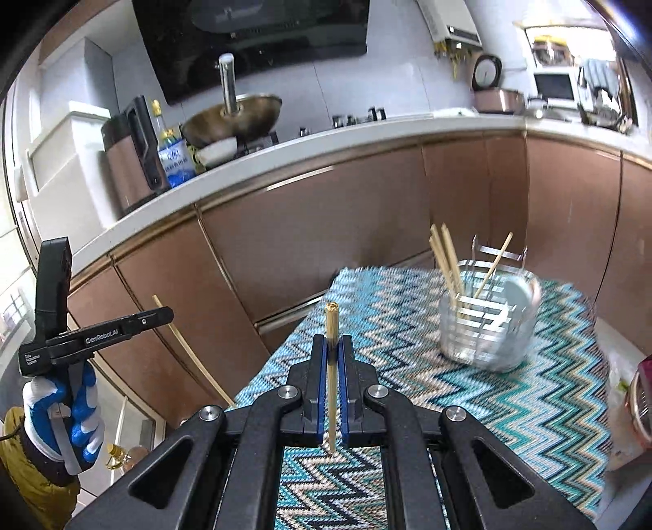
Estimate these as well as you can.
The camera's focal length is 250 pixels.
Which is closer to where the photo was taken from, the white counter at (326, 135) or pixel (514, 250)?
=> The white counter at (326, 135).
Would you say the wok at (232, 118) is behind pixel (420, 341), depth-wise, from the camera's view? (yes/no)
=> Yes.
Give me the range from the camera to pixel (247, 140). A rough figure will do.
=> 64 centimetres.
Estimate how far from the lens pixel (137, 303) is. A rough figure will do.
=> 49 centimetres.
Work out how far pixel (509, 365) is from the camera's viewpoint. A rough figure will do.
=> 28 centimetres.
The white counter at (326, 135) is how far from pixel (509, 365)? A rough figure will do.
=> 54 centimetres.
